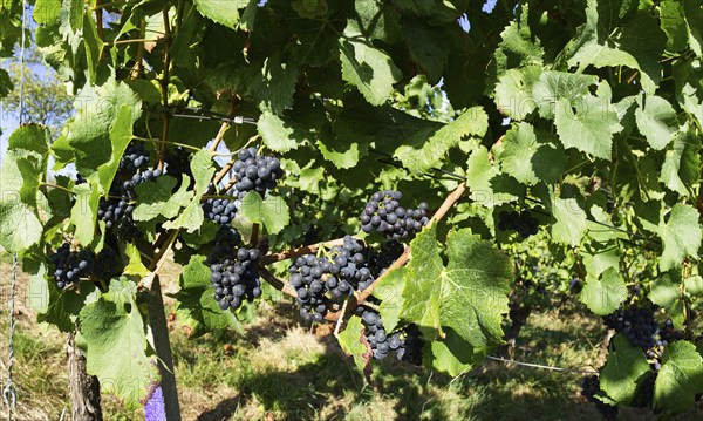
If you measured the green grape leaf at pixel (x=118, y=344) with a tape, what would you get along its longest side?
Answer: 15.4 centimeters, roughly.
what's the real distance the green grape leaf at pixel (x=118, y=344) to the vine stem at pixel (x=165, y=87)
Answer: Looks like 32.5 centimeters.
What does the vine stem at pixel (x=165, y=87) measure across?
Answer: It's about 0.7 centimeters across.
